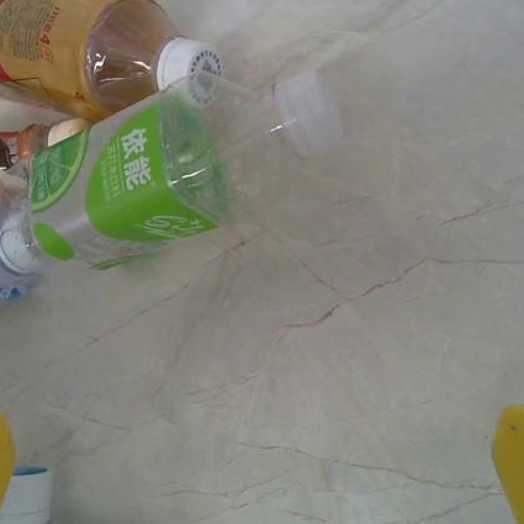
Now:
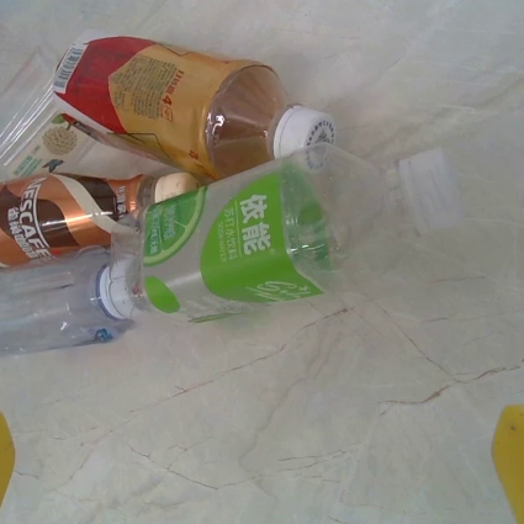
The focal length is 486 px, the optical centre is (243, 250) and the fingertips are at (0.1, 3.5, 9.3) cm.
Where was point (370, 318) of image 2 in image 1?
[266, 248]
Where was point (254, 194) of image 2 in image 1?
[134, 128]
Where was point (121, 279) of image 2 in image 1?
[14, 230]
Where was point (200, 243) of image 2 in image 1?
[84, 184]
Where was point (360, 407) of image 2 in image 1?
[260, 335]
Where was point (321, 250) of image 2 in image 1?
[201, 179]
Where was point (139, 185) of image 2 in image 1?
[32, 135]
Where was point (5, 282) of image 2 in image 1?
out of view
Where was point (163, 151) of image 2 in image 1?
[50, 96]
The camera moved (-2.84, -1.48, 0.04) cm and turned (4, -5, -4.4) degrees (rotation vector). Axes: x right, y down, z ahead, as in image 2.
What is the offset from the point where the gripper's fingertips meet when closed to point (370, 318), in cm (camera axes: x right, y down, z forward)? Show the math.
Same point in image 1: (266, 248)
Lens distortion: small
Corrected for the turn = (266, 248) rotated by (-4, 5, 4.4) degrees = (308, 286)
Parallax in x = 308 − 370 = -62 px
Pixels from centre = 308 − 243 = 65 px
Depth = (focal length × move right − pixels from centre × move ahead) ÷ parallax = (486 × (-2.84) − 65 × 0.04) ÷ (-62) = (-1380.24 − 2.6) ÷ (-62) = -1382.84 ÷ (-62) = 22.3 cm
Right of the camera = (x − centre x) × depth ÷ focal length = (370 − 243) × 22.3 ÷ 486 = 5.8 cm
Down from the camera = (y − centre y) × depth ÷ focal length = (318 − 250) × 22.3 ÷ 486 = 3.1 cm
Offset = (right, down, depth) − fingertips = (5.8, 3.1, 22.3) − (0.1, 3.5, 9.3) = (5.7, -0.4, 13.0) cm
Between the fingers? no
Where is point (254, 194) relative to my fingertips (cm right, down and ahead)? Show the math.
Same point in image 1: (134, 128)
Lens distortion: small
Corrected for the turn = (134, 128) rotated by (-4, 5, 4.4) degrees = (187, 159)
Parallax in x = 187 − 254 = -67 px
Pixels from centre = 187 − 243 = -56 px
Depth = (focal length × move right − pixels from centre × move ahead) ÷ parallax = (486 × (-2.84) − (-56) × 0.04) ÷ (-67) = (-1380.24 − (-2.24)) ÷ (-67) = -1378 ÷ (-67) = 20.6 cm
Right of the camera = (x − centre x) × depth ÷ focal length = (254 − 243) × 20.6 ÷ 486 = 0.5 cm
Down from the camera = (y − centre y) × depth ÷ focal length = (194 − 250) × 20.6 ÷ 486 = -2.4 cm
Offset = (right, down, depth) − fingertips = (0.5, -2.4, 20.6) − (0.1, 3.5, 9.3) = (0.4, -5.9, 11.3) cm
Between the fingers? no
